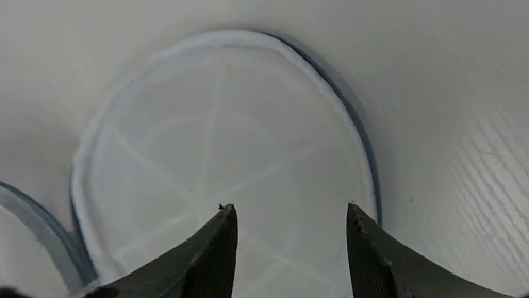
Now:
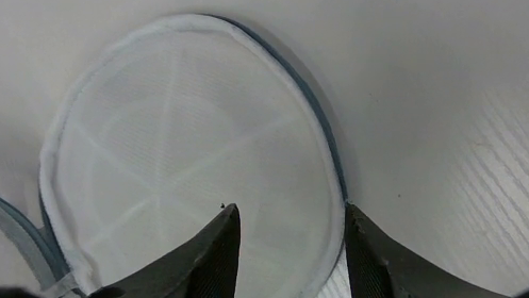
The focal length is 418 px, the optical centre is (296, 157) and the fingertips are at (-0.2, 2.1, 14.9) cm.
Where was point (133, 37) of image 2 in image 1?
[178, 48]
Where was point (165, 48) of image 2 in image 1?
[211, 62]
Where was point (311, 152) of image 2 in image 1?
[353, 171]
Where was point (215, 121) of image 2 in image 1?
[261, 139]
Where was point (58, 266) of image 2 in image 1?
[85, 272]
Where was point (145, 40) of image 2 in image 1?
[190, 53]
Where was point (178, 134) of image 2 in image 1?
[221, 148]
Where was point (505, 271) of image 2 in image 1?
[508, 275]
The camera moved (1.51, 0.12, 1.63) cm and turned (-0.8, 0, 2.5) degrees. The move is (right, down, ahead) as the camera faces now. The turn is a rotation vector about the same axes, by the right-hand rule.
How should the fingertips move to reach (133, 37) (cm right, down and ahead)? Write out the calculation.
Match in image 1: (178, 48)
Lens distortion: small
Without the rotation = (178, 48) rotated by (0.8, 0, -2.5) degrees = (173, 47)
Disparity in x = 173 - 133 = 40 px
Pixels from centre = 173 - 296 = -123 px
Depth = (focal length × move right - pixels from centre × move ahead) / disparity = (418 × 1.51 - (-123) × 1.63) / 40 = (631.18 - (-200.49)) / 40 = 831.67 / 40 = 20.8 cm
Right of the camera = (x - centre x) × depth / focal length = (133 - 296) × 20.8 / 418 = -8.1 cm
Down from the camera = (y - centre y) × depth / focal length = (37 - 157) × 20.8 / 418 = -6.0 cm
From the fingertips = (right, down, depth) - fingertips = (-8.1, -6.0, 20.8) - (-0.2, 2.1, 14.9) = (-7.9, -8.1, 5.9) cm
Between the fingers? no
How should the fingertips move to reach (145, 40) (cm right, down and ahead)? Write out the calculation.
Match in image 1: (190, 53)
Lens distortion: small
Without the rotation = (190, 53) rotated by (0.8, 0, -2.5) degrees = (185, 52)
Disparity in x = 185 - 145 = 40 px
Pixels from centre = 185 - 296 = -111 px
Depth = (focal length × move right - pixels from centre × move ahead) / disparity = (418 × 1.51 - (-111) × 1.63) / 40 = (631.18 - (-180.93)) / 40 = 812.11 / 40 = 20.3 cm
Right of the camera = (x - centre x) × depth / focal length = (145 - 296) × 20.3 / 418 = -7.3 cm
Down from the camera = (y - centre y) × depth / focal length = (40 - 157) × 20.3 / 418 = -5.7 cm
From the fingertips = (right, down, depth) - fingertips = (-7.3, -5.7, 20.3) - (-0.2, 2.1, 14.9) = (-7.1, -7.8, 5.4) cm
Between the fingers? no
